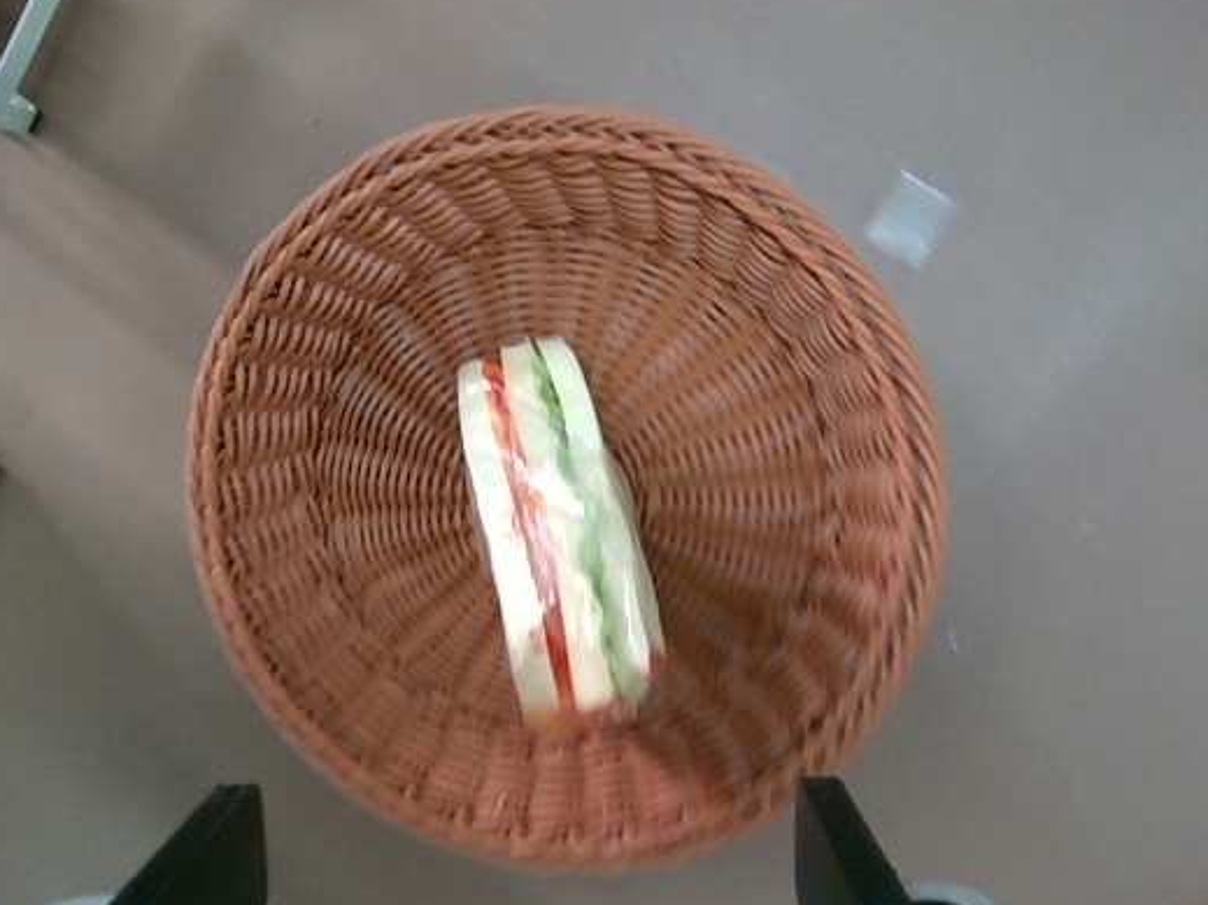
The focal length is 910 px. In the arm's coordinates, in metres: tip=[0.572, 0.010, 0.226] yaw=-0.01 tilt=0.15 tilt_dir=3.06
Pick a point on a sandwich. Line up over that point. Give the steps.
Sandwich: at (555, 531)
Where the gripper would land: (617, 550)
Gap right in the picture ≈ -0.021 m
Gap up in the picture ≈ 0.006 m
Picture right, in the arm's axes = (cos(yaw), sin(yaw)) = (cos(-0.01), sin(-0.01)) = (1.000, -0.010)
Picture up, in the arm's axes = (-sin(yaw), cos(yaw)) = (0.010, 1.000)
Move = gap right × picture right + gap up × picture up = -0.021 × (1.000, -0.010) + 0.006 × (0.010, 1.000) = (-0.021, 0.006) m
Goal = tip + move = (0.572, 0.010) + (-0.021, 0.006) = (0.551, 0.016) m
Distance to move = √((-0.021)² + 0.006²) = 0.022 m
Lined up before the move (within 0.02 m)? 0.022 ≥ 0.02, so no
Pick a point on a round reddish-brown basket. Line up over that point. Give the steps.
Round reddish-brown basket: at (773, 357)
Where the gripper would land: (617, 550)
Gap right in the picture ≈ 0.055 m
Gap up in the picture ≈ 0.061 m
Picture right, in the arm's axes = (cos(yaw), sin(yaw)) = (cos(-0.01), sin(-0.01)) = (1.000, -0.010)
Picture up, in the arm's axes = (-sin(yaw), cos(yaw)) = (0.010, 1.000)
Move = gap right × picture right + gap up × picture up = 0.055 × (1.000, -0.010) + 0.061 × (0.010, 1.000) = (0.056, 0.060) m
Goal = tip + move = (0.572, 0.010) + (0.056, 0.060) = (0.628, 0.070) m
Distance to move = √(0.056² + 0.060²) = 0.082 m
Lined up before the move (within 0.02 m)? 0.082 ≥ 0.02, so no
